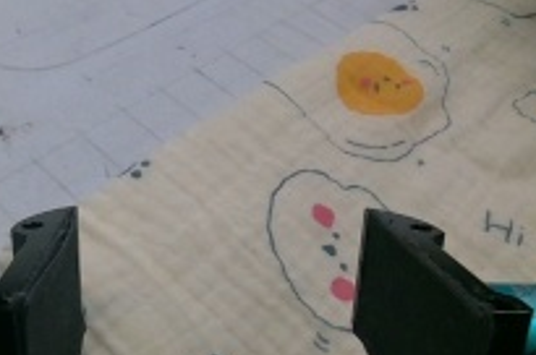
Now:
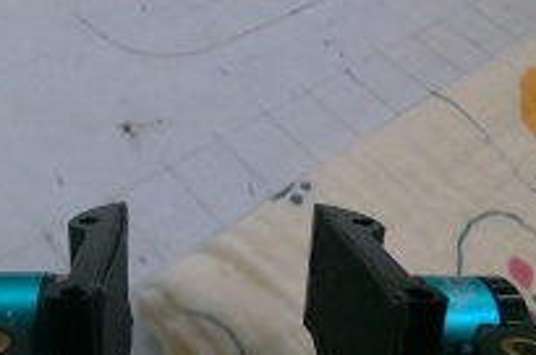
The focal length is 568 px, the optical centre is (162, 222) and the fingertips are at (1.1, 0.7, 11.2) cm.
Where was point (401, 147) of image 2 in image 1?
[229, 125]
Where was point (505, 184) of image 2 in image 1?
[317, 148]
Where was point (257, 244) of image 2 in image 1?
[98, 211]
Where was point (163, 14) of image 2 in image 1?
[36, 35]
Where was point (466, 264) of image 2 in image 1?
[276, 213]
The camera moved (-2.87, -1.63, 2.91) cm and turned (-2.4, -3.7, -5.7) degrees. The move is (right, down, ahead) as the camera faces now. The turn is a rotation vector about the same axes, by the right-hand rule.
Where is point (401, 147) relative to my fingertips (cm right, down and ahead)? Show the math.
Match in image 1: (229, 125)
Lens distortion: small
Corrected for the turn = (229, 125) rotated by (2.4, 3.7, 5.7) degrees = (278, 108)
Parallax in x = 278 - 401 = -123 px
Pixels from centre = 278 - 162 = 116 px
Depth = (focal length * move right - pixels from centre * move ahead) / parallax = (568 * (-2.87) - 116 * 2.91) / (-123) = (-1630.16 - 337.56) / (-123) = -1967.72 / (-123) = 16.0 cm
Right of the camera = (x - centre x) * depth / focal length = (401 - 162) * 16.0 / 568 = 6.7 cm
Down from the camera = (y - centre y) * depth / focal length = (147 - 222) * 16.0 / 568 = -2.1 cm
From the fingertips = (right, down, depth) - fingertips = (6.7, -2.1, 16.0) - (1.1, 0.7, 11.2) = (5.6, -2.8, 4.8) cm
Between the fingers? no
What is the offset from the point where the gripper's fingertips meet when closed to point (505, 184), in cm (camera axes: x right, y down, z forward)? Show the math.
Match in image 1: (317, 148)
Lens distortion: small
Corrected for the turn = (317, 148) rotated by (2.4, 3.7, 5.7) degrees = (366, 140)
Parallax in x = 366 - 505 = -139 px
Pixels from centre = 366 - 162 = 204 px
Depth = (focal length * move right - pixels from centre * move ahead) / parallax = (568 * (-2.87) - 204 * 2.91) / (-139) = (-1630.16 - 593.64) / (-139) = -2223.8 / (-139) = 16.0 cm
Right of the camera = (x - centre x) * depth / focal length = (505 - 162) * 16.0 / 568 = 9.7 cm
Down from the camera = (y - centre y) * depth / focal length = (184 - 222) * 16.0 / 568 = -1.1 cm
From the fingertips = (right, down, depth) - fingertips = (9.7, -1.1, 16.0) - (1.1, 0.7, 11.2) = (8.6, -1.8, 4.8) cm
Between the fingers? no
